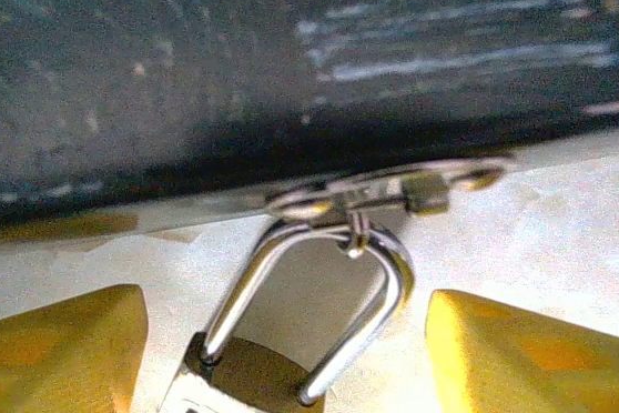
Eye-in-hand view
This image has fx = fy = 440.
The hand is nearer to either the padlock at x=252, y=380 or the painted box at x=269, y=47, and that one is the padlock.
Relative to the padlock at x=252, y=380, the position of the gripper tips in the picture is higher.
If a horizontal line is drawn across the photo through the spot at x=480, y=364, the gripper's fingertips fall above it.
